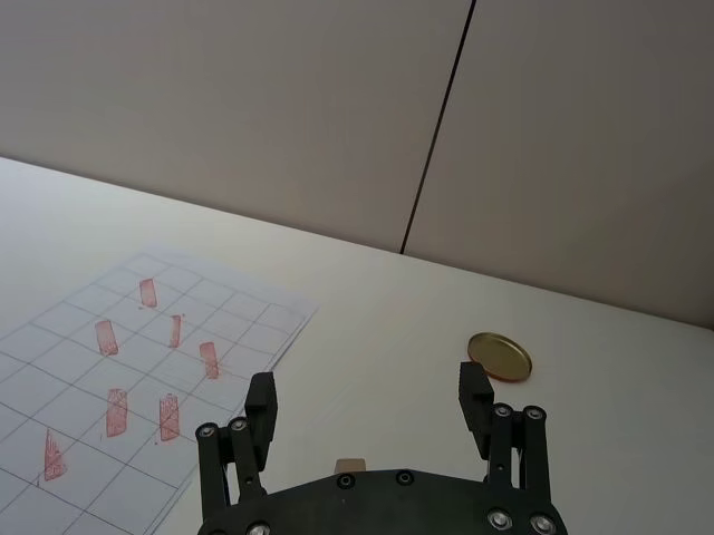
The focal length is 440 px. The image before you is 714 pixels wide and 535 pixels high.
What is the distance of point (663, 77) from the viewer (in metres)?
0.431

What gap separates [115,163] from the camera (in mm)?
566

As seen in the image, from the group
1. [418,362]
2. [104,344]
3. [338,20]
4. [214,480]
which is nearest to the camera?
[214,480]

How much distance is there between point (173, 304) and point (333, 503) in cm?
34.3

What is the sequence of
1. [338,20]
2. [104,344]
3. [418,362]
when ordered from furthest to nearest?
[338,20] > [418,362] > [104,344]

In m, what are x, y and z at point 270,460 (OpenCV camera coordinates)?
(-0.059, 0.134, 0.302)

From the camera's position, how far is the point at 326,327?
427mm

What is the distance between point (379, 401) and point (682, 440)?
0.285 meters

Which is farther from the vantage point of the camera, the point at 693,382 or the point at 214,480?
the point at 693,382

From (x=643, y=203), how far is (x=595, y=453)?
11.76 inches

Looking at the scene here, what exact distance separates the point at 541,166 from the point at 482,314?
0.181 meters

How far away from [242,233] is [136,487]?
314 mm

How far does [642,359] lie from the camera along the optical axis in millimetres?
492

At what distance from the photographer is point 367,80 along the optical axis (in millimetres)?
469

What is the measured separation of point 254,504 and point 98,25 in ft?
1.809

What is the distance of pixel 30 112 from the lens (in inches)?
21.30

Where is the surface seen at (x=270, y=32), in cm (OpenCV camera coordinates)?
(-8.9, -24.6, 45.6)

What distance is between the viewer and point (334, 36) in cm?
44.9

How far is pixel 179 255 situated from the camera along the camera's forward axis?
0.468 m

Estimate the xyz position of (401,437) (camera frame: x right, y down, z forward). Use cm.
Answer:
(3.5, 13.2, 34.0)

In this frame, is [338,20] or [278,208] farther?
[278,208]

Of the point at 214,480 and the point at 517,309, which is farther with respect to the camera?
the point at 517,309

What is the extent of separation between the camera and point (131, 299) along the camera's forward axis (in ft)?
1.313
